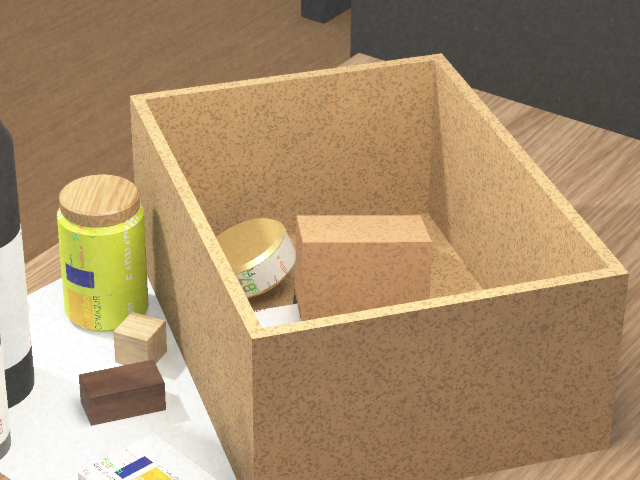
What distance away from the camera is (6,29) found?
3855 millimetres

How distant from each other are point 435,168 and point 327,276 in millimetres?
296

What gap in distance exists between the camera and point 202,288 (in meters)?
1.459

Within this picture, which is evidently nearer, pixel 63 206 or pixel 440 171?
pixel 63 206

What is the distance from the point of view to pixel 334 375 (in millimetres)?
1357

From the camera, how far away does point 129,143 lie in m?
3.434

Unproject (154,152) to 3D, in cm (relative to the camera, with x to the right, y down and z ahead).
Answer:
(-14.2, -7.5, 156.7)

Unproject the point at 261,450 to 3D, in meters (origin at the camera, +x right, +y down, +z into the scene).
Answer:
(-0.044, 0.158, 1.372)

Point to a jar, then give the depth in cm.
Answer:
[102,251], 157.0 cm

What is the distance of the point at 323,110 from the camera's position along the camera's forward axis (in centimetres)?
169.7

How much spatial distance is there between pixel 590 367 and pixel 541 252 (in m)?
0.134

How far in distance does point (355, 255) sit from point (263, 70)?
2.244 metres

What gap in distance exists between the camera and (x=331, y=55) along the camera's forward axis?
3.762 metres

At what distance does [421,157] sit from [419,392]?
0.417 metres

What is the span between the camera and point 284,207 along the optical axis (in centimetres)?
173.9

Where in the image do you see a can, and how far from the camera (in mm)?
[258, 254], 1623 mm

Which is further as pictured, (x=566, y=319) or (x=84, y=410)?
(x=84, y=410)

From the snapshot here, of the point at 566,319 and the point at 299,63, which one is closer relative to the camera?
the point at 566,319

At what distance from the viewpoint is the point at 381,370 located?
53.87 inches
